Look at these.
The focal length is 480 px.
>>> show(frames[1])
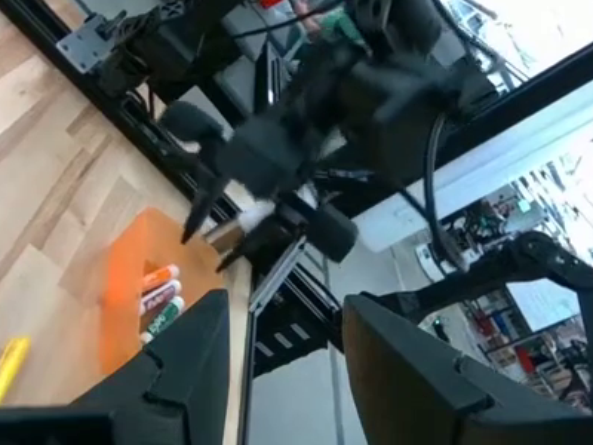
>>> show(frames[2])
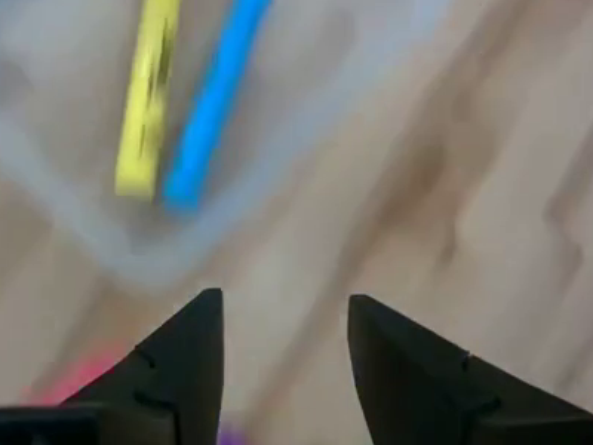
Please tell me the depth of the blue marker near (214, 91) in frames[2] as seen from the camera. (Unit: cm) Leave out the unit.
21.3
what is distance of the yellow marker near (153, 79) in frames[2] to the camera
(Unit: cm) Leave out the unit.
20.2
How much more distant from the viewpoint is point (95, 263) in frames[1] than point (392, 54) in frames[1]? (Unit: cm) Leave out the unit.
12.9
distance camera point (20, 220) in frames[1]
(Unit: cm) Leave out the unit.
43.1
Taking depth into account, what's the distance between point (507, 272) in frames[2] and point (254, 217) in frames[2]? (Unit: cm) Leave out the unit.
15.7
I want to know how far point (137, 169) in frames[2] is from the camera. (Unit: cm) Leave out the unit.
20.2
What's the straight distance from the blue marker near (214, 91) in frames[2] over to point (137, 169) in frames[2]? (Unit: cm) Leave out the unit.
4.9
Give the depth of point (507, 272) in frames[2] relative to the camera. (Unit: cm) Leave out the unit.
29.4
